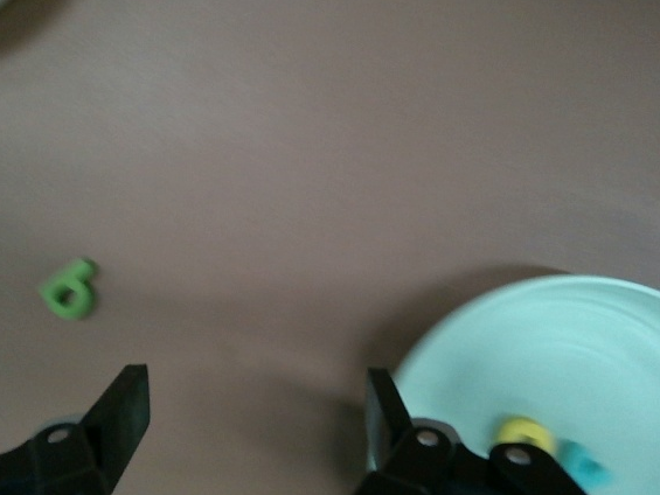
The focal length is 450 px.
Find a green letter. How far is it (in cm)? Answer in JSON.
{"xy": [69, 288], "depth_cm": 25.5}
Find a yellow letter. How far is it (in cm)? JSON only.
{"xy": [525, 433], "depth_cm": 23.7}
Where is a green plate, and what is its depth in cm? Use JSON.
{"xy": [567, 335], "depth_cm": 23.6}
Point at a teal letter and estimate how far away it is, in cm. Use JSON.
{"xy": [583, 466], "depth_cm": 23.7}
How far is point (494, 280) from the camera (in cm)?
24.5
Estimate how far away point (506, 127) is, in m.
0.243
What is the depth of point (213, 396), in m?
0.255
